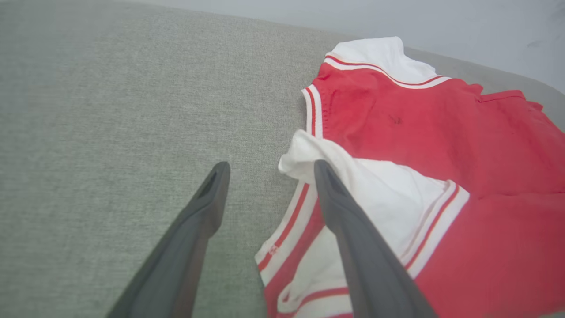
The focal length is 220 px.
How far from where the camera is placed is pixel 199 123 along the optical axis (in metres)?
0.175

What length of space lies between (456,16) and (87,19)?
704mm

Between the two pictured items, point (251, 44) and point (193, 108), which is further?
point (251, 44)

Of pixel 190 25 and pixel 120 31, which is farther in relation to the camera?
pixel 190 25

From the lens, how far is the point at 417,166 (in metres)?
0.191

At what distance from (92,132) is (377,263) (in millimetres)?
195

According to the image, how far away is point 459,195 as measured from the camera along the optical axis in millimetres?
155

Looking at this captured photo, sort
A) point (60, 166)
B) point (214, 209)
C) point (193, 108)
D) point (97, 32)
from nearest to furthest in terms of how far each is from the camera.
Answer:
point (214, 209), point (60, 166), point (193, 108), point (97, 32)

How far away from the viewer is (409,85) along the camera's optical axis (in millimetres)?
259

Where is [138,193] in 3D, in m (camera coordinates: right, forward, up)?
(-0.091, 0.136, -0.027)

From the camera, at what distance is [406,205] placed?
0.129 meters

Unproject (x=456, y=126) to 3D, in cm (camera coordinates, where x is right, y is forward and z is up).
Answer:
(18.0, 21.6, 2.6)

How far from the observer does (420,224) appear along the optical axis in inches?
5.36

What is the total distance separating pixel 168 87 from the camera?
0.625 ft

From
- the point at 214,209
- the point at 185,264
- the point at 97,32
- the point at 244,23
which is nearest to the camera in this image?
the point at 185,264

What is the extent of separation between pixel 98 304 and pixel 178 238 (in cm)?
9.0

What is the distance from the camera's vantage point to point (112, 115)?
0.537 ft

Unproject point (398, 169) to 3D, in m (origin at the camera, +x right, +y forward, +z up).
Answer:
(0.081, 0.148, -0.012)

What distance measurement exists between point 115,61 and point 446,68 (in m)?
0.436

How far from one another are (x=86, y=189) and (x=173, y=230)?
11.0cm

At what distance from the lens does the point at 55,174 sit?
0.133 m

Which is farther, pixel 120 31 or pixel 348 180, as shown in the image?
pixel 120 31

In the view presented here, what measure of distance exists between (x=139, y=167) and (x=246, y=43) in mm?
186
